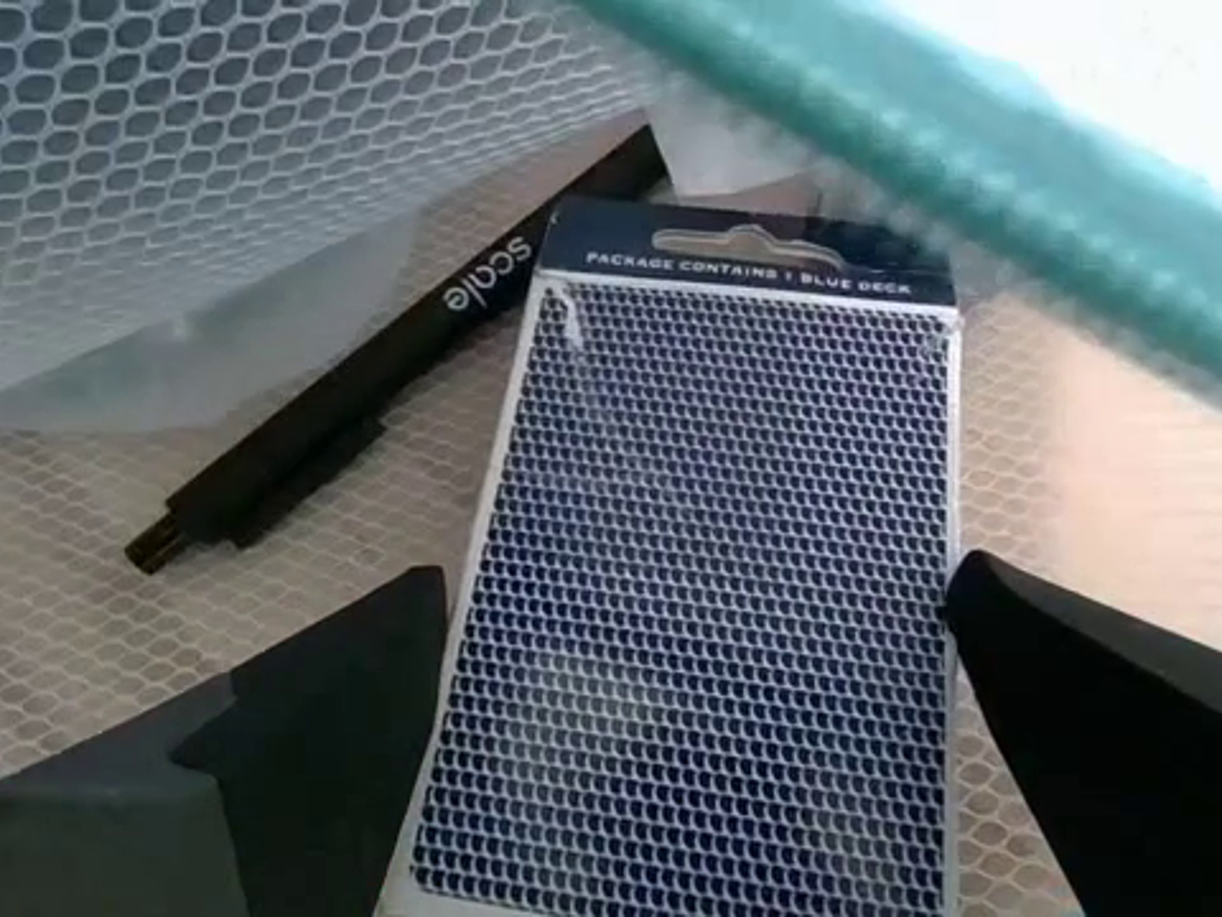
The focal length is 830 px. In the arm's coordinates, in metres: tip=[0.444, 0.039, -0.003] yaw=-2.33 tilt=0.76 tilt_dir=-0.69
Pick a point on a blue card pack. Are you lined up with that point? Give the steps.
Blue card pack: at (693, 561)
Spot straight below the gripper: (710, 607)
Gap right in the image ≈ -0.002 m
Gap up in the image ≈ 0.006 m
Image right, in the arm's axes = (cos(yaw), sin(yaw)) = (cos(-2.33), sin(-2.33)) = (-0.688, -0.725)
Image up, in the arm's axes = (-sin(yaw), cos(yaw)) = (0.725, -0.688)
Move = gap right · image right + gap up · image up = -0.002 · (-0.688, -0.725) + 0.006 · (0.725, -0.688) = (0.006, -0.003) m
Target = tip + move = (0.444, 0.039) + (0.006, -0.003) = (0.450, 0.036) m
Distance to move = √(0.006² + (-0.003)²) = 0.007 m
Lined up (within 0.02 m)? 0.007 < 0.02, so yes
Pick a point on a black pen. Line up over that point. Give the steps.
Black pen: at (367, 383)
Spot straight below the gripper: (710, 607)
Gap right in the image ≈ -0.054 m
Gap up in the image ≈ 0.038 m
Image right, in the arm's axes = (cos(yaw), sin(yaw)) = (cos(-2.33), sin(-2.33)) = (-0.688, -0.725)
Image up, in the arm's axes = (-sin(yaw), cos(yaw)) = (0.725, -0.688)
Move = gap right · image right + gap up · image up = -0.054 · (-0.688, -0.725) + 0.038 · (0.725, -0.688) = (0.065, 0.013) m
Target = tip + move = (0.444, 0.039) + (0.065, 0.013) = (0.509, 0.052) m
Distance to move = √(0.065² + 0.013²) = 0.066 m
Lined up already (within 0.02 m)? 0.066 ≥ 0.02, so no
